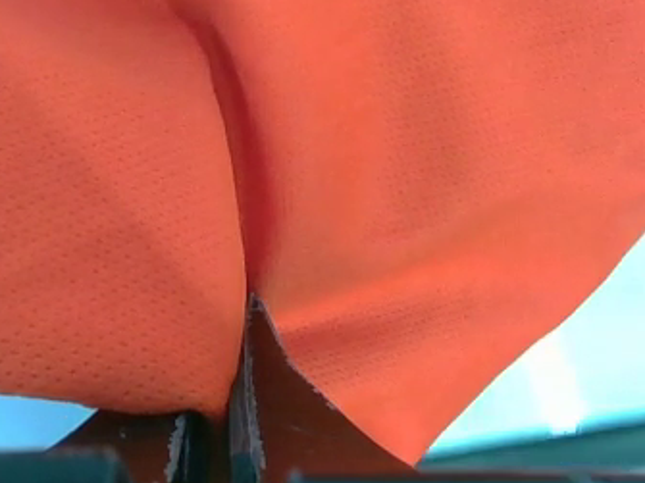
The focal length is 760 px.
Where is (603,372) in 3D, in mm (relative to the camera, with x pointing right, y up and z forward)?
(92, -43, 264)

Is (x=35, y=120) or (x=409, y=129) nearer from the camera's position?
(x=35, y=120)

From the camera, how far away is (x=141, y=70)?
0.356 ft

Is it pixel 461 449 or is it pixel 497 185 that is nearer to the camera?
pixel 497 185

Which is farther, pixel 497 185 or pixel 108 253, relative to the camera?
pixel 497 185

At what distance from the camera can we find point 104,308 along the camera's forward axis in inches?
3.63

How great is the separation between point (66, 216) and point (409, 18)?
7.2 centimetres

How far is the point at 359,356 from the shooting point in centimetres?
15.7

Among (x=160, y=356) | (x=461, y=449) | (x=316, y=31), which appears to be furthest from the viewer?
(x=461, y=449)

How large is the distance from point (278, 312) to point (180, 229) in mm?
43

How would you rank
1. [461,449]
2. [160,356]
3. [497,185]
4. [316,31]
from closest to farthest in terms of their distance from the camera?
[160,356] → [316,31] → [497,185] → [461,449]

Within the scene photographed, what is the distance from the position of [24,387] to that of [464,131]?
3.57 inches

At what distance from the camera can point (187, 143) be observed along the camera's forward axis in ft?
0.354

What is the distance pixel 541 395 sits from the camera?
0.273m

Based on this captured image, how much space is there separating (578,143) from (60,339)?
0.350 feet

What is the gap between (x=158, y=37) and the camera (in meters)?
0.115

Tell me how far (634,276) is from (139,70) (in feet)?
0.587

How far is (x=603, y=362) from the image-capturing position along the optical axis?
261 mm

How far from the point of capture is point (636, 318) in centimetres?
24.8

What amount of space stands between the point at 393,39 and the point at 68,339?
79mm

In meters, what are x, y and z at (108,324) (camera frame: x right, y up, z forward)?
(-0.027, -0.010, 0.092)

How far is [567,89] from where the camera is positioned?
5.79 inches

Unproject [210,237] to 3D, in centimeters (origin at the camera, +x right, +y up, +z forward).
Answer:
(-1.6, 0.1, 10.5)
